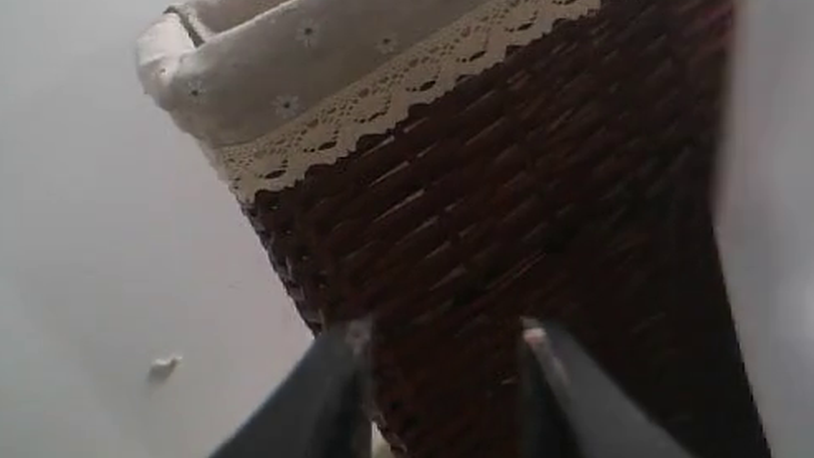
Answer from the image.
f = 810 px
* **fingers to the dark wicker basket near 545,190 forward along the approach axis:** 24.2 cm
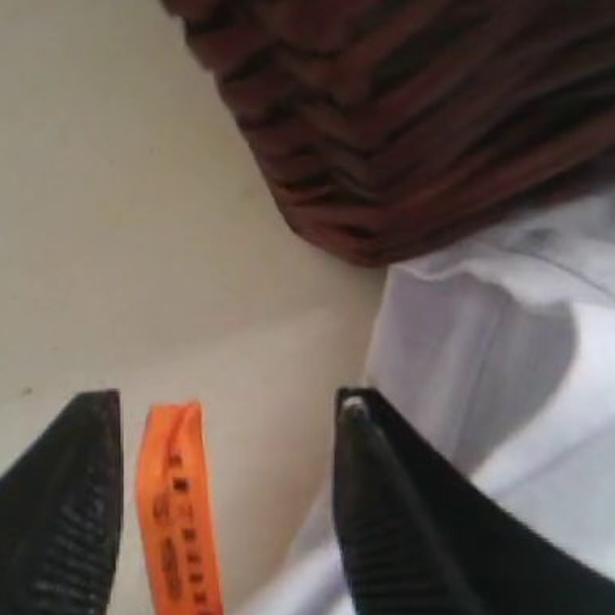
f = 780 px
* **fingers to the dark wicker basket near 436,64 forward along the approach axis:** 1.8 cm
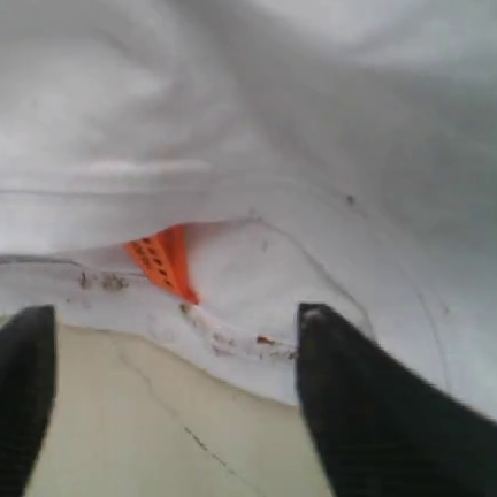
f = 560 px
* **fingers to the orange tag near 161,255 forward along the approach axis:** 4.6 cm
